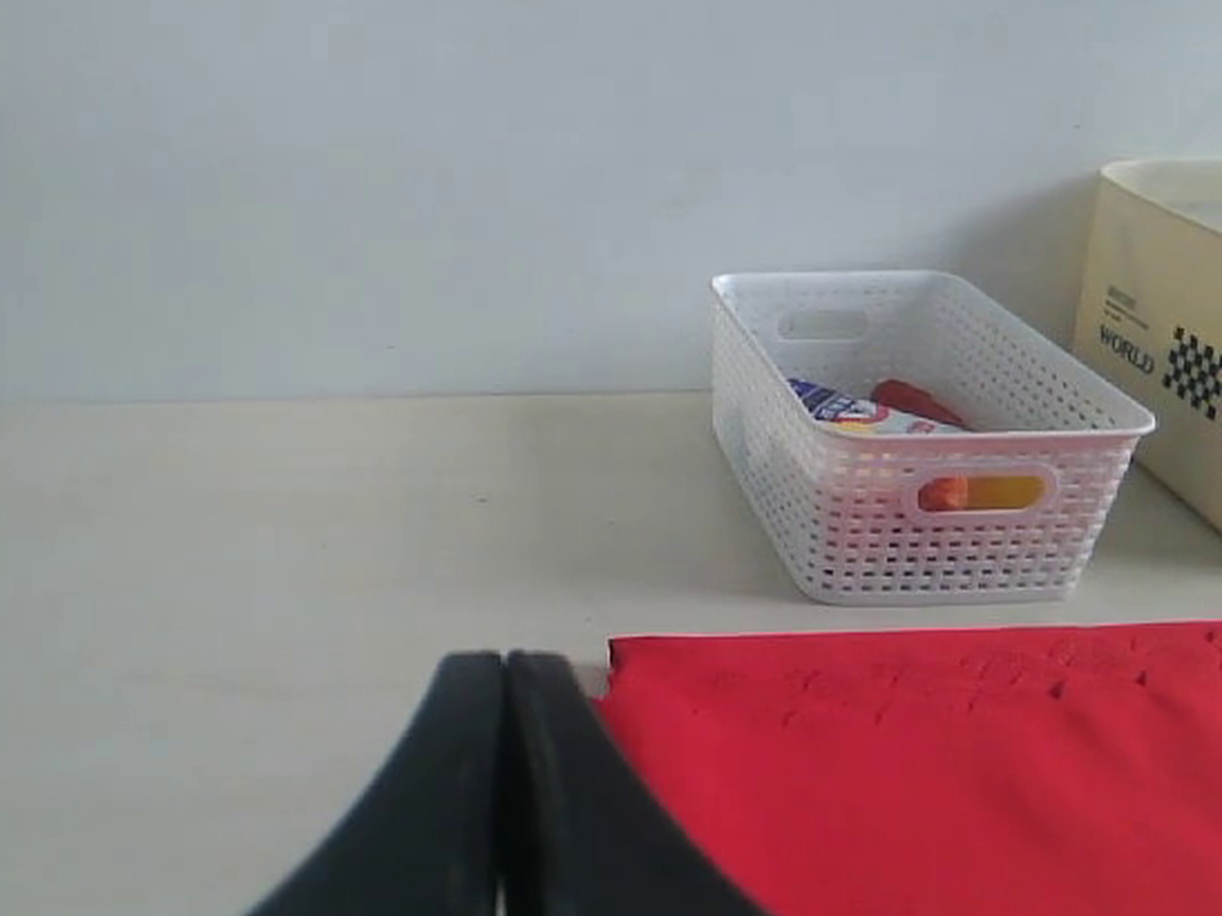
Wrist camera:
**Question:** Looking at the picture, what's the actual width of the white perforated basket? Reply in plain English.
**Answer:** That'd be about 20.5 centimetres.

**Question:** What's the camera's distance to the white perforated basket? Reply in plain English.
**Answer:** Roughly 45.2 centimetres from the viewpoint.

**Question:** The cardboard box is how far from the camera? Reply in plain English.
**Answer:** Close to 57.6 centimetres.

